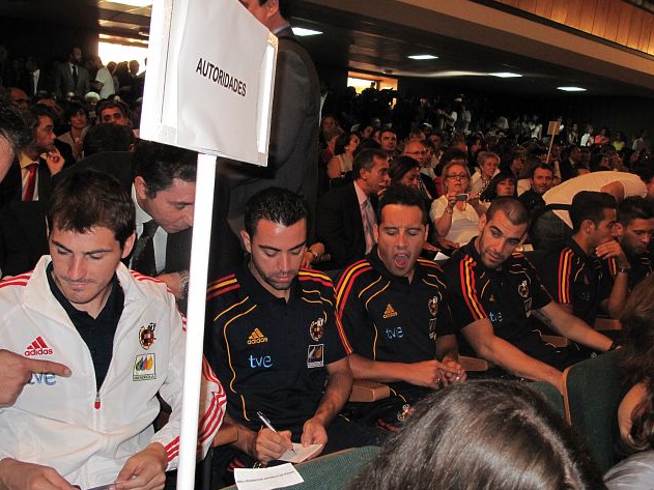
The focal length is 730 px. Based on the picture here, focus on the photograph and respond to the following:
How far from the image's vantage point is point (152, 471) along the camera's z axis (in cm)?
170

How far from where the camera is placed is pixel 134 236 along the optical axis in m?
1.99

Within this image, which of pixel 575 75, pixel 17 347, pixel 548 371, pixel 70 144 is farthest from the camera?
pixel 575 75

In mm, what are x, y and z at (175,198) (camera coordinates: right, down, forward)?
(-475, -146, 2291)

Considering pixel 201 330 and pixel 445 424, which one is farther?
pixel 201 330

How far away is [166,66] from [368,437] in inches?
65.5

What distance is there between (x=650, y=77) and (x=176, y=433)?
51.1 feet

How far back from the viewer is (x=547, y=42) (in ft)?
37.3

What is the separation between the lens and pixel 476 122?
17.4 meters

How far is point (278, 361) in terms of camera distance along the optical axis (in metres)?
2.40

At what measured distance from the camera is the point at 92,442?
1.78 metres

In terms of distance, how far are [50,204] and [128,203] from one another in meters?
0.20

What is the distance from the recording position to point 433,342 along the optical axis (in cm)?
293

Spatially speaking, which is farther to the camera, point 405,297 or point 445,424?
point 405,297

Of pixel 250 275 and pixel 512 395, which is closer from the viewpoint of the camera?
pixel 512 395

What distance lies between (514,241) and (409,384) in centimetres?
87

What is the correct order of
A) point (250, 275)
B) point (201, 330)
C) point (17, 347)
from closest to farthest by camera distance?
1. point (201, 330)
2. point (17, 347)
3. point (250, 275)

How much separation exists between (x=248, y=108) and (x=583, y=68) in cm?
1287

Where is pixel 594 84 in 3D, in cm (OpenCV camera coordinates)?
(578, -347, 1570)

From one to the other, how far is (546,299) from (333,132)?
17.5ft

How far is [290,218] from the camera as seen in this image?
94.9 inches

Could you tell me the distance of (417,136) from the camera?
9001 millimetres

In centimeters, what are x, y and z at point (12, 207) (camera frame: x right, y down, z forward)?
(-127, -15, 296)
